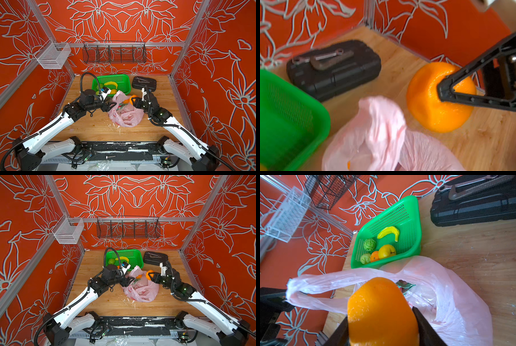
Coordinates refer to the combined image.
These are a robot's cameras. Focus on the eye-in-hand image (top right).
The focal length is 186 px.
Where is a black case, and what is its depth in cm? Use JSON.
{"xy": [334, 77], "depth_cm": 47.8}
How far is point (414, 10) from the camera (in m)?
0.71
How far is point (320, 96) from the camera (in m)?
0.47
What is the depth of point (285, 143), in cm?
41.5
